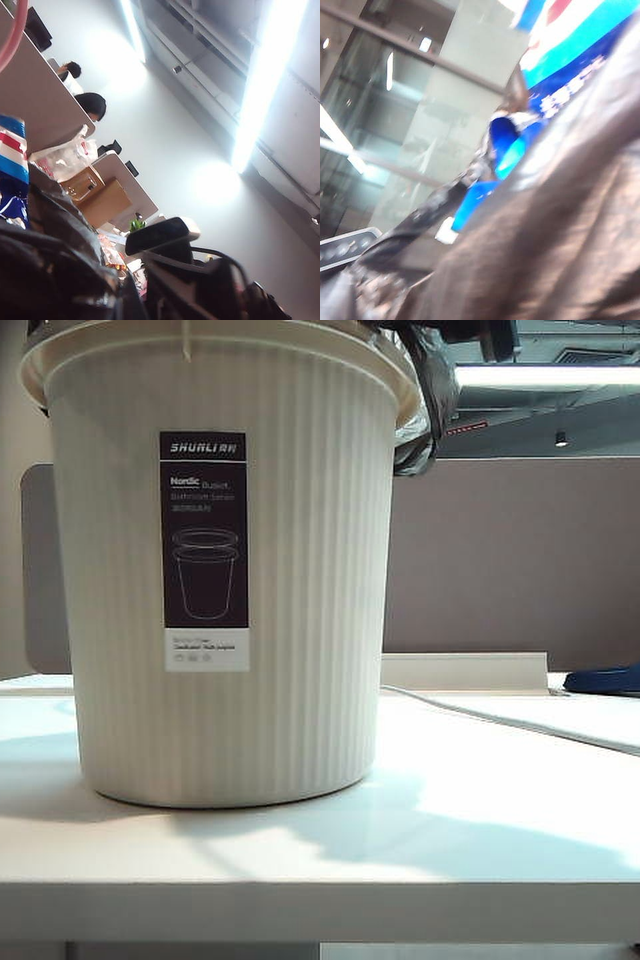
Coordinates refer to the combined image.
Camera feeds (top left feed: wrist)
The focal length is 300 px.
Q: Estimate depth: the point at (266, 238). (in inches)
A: 188.6 in.
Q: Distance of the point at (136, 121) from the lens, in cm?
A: 557.1 cm.
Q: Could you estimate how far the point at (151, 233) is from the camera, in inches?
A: 12.0 in.
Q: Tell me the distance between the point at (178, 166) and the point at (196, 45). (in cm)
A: 210.6 cm.
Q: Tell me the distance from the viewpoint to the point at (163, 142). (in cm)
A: 538.5 cm.
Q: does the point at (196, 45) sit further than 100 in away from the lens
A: Yes.
